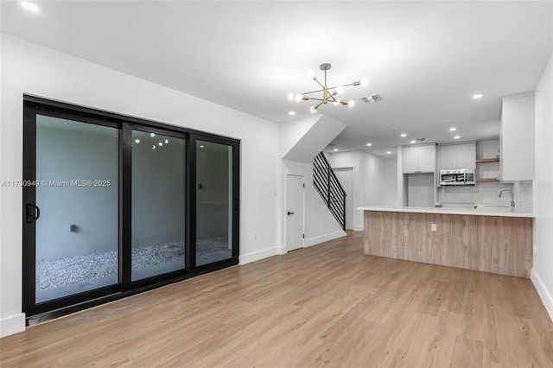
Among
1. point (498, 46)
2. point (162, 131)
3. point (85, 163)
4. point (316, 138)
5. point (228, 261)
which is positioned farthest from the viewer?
point (316, 138)

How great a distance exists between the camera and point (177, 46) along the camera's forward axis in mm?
2758

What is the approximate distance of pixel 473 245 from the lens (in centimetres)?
462

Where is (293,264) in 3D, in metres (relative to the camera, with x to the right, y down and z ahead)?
(0.30, 1.46, 4.88)

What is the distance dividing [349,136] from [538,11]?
16.1ft

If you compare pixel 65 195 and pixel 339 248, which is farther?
pixel 339 248

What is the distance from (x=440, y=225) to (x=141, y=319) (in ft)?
16.2

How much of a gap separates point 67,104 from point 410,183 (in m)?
8.76

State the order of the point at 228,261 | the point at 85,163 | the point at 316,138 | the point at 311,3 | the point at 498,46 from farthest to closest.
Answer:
the point at 316,138
the point at 228,261
the point at 85,163
the point at 498,46
the point at 311,3

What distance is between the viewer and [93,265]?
3.33 metres

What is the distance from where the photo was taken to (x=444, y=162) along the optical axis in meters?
7.87

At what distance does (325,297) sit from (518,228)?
3.39 m

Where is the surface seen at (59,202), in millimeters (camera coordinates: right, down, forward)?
(-2413, 206, 3002)

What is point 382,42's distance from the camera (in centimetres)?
265

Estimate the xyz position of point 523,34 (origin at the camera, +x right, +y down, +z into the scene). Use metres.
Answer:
(2.30, -1.39, 2.52)

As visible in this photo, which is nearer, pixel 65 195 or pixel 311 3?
pixel 311 3

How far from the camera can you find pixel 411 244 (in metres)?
5.23

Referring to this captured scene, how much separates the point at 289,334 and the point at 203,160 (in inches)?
119

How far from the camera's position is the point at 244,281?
400 centimetres

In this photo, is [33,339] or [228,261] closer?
[33,339]

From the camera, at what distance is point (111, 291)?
3332 mm

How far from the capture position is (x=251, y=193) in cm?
520

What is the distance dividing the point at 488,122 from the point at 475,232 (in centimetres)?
252
